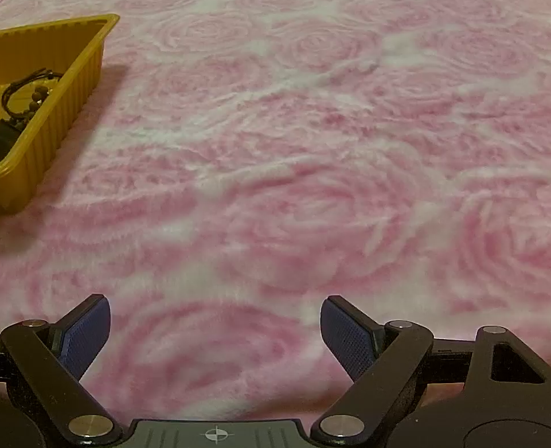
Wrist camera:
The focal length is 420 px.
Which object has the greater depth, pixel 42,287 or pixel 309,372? Probably pixel 42,287.
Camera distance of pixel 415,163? Approximately 0.303 m.
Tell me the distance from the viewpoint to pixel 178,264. I'd say 0.243 m.
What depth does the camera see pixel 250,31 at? Around 0.474 m.
